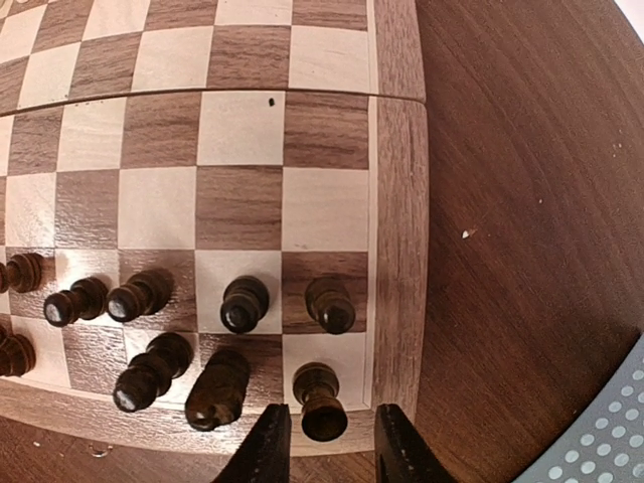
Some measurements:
Is the distance from the camera to the spot at pixel (491,161) smaller than the distance from the camera to the spot at pixel (335,125)? Answer: No.
Is the distance from the camera to the spot at pixel (372,99) smaller than the distance from the camera to the spot at pixel (283,440)? Answer: No.
Let me know whether the spot at pixel (229,218) is farther from the camera than 27 centimetres. Answer: No.
Along the viewing direction, how far away is the spot at pixel (126,209)? (in cm) A rough figure will do. Don't use digits. Answer: Eleven centimetres.
